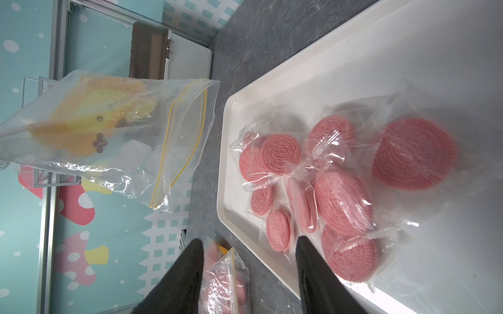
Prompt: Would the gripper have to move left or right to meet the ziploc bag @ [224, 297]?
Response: left

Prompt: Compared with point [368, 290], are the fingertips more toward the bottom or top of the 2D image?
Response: top

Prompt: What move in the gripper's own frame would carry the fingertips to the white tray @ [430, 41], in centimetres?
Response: 11.7 centimetres to the right; 9.6 centimetres up; 6.9 centimetres forward

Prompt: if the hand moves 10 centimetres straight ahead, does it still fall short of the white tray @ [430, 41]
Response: nope

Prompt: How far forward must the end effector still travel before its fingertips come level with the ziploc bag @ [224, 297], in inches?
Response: around 3.3 inches

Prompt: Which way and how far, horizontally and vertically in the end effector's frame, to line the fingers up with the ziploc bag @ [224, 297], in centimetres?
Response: 3.5 centimetres to the left; 21.3 centimetres down

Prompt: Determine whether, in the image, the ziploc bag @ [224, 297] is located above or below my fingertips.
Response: below

